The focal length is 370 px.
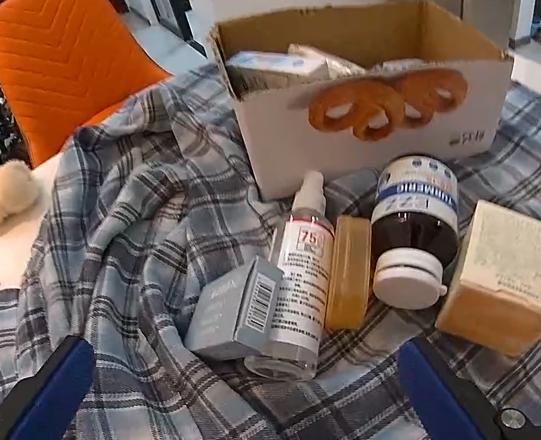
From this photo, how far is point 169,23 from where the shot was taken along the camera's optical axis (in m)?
2.466

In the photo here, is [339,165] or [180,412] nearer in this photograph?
[180,412]

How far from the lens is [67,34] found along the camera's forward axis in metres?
0.801

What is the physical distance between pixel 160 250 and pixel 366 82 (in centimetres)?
17.3

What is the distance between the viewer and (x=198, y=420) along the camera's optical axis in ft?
0.594

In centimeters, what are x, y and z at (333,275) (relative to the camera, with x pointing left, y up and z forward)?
(-3.2, -2.8, 18.5)

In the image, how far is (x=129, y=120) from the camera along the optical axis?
349 millimetres

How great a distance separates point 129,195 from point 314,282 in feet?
0.526

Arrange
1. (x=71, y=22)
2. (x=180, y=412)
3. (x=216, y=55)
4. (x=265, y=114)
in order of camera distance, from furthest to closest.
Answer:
(x=71, y=22)
(x=216, y=55)
(x=265, y=114)
(x=180, y=412)

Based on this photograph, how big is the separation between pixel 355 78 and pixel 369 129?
0.045m

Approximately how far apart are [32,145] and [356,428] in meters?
0.980

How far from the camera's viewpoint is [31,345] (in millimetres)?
215

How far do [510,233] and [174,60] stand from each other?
95.23 inches

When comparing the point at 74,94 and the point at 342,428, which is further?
the point at 74,94

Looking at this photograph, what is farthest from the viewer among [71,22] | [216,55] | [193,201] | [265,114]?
[71,22]

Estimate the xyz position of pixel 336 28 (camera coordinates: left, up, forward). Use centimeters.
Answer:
(-6.2, 17.5, 30.0)

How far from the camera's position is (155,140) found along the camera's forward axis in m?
0.347

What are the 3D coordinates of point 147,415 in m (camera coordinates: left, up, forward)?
(0.067, -0.108, 0.174)

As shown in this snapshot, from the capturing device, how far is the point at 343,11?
0.950ft

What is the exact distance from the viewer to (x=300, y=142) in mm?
236

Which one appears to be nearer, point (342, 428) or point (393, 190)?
point (342, 428)

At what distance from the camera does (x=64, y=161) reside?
30.7cm

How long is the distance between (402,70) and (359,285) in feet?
0.439
